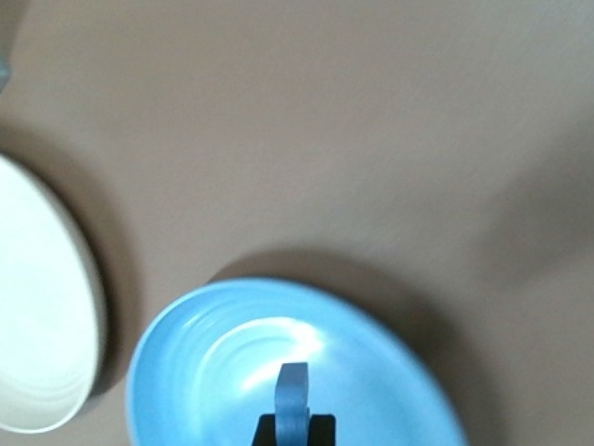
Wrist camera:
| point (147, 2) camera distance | 26.5 centimetres |
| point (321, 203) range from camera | 24.6 centimetres |
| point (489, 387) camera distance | 22.8 centimetres |
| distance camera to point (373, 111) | 22.7 centimetres |
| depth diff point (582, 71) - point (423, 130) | -2.9 centimetres |
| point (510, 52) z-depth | 19.9 centimetres |
